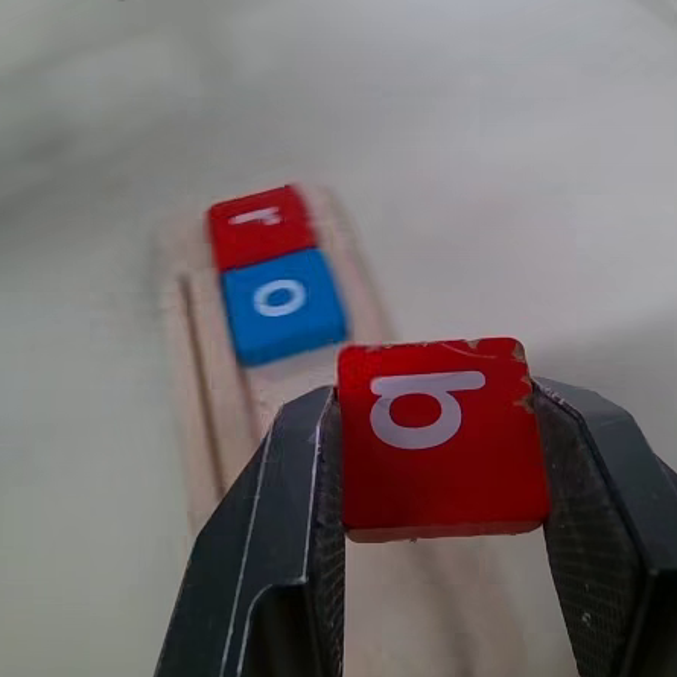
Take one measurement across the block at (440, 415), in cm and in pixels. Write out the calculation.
Real size ≈ 3.2 cm
Edges: (436, 342), (447, 534)
Size in the image = √((447 − 436)² + (534 − 342)²) = 192 px
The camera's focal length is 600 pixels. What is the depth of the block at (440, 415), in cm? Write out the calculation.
Distance from the camera = focal length × real size ÷ size in the image = 600 × 3.2 ÷ 192 = 10.0 cm
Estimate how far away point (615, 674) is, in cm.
6.6
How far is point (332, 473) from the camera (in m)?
0.081
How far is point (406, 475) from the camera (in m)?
0.090
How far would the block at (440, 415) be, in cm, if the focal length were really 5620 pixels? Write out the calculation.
Distance from the camera = focal length × real size ÷ size in the image = 5620 × 3.2 ÷ 192 = 93.7 cm
